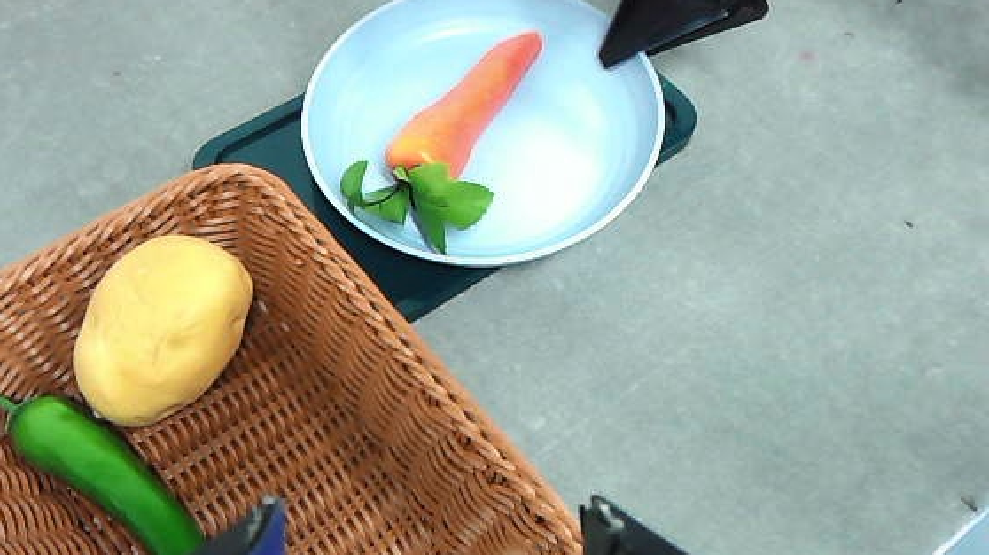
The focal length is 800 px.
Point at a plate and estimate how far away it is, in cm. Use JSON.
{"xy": [569, 149], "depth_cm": 47.9}
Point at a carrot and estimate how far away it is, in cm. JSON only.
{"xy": [440, 135], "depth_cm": 43.1}
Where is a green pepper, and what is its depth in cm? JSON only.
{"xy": [57, 437], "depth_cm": 34.7}
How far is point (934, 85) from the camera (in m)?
0.51
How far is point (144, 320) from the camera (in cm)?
34.2
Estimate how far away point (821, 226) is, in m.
0.46
